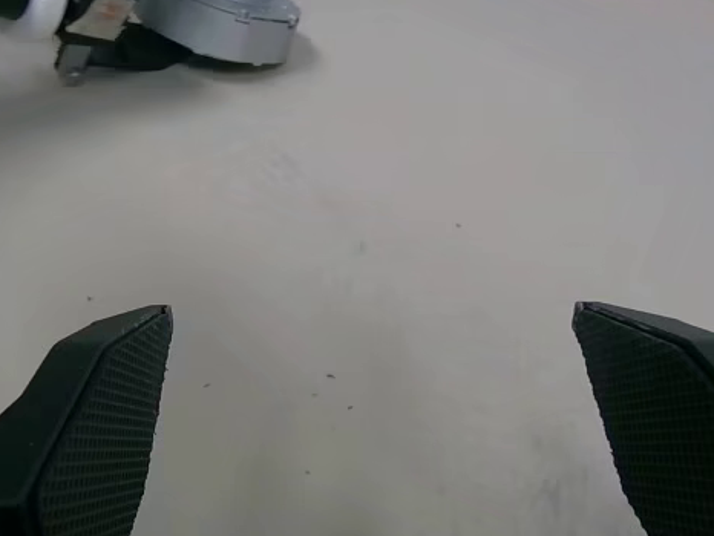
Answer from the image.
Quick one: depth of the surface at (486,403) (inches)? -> 7.3 inches.
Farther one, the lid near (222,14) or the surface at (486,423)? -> The lid near (222,14).
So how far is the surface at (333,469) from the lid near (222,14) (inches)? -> 8.9 inches.
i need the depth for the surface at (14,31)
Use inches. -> 9.4 inches.
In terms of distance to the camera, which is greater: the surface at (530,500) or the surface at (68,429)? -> The surface at (530,500).
